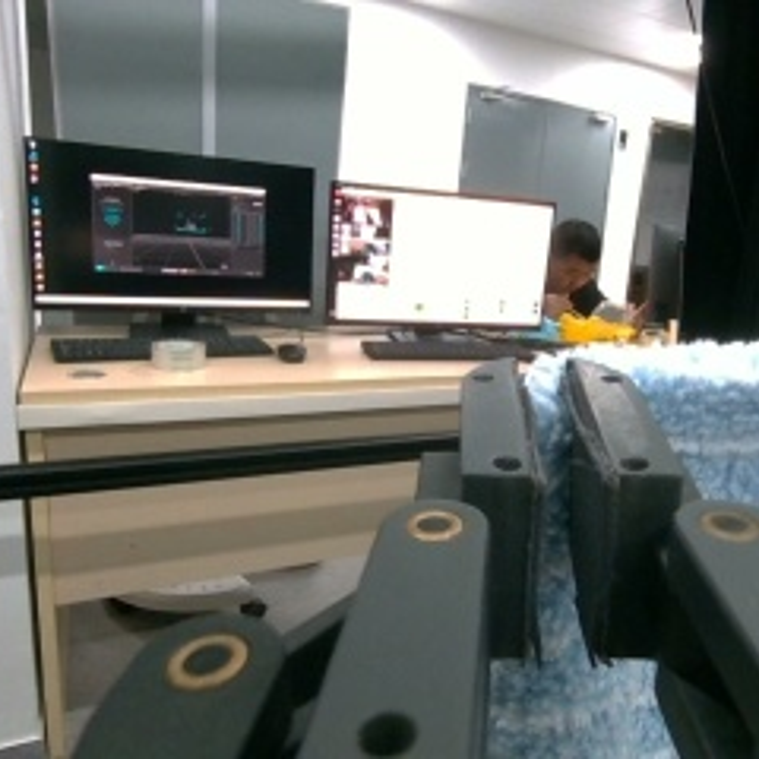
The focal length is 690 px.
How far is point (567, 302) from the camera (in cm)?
223.1
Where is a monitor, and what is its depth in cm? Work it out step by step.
Position in the image: (434, 257)
Edges: (330, 252), (544, 268)
Size in the image = √((544 − 330)² + (268 − 252)²) = 215 px
Actual size ≈ 58.8 cm
Distance from the camera = focal length × actual size / size in the image = 690 × 58.8 / 215 = 188.7 cm
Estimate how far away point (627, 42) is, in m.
5.022
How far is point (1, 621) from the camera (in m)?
1.186
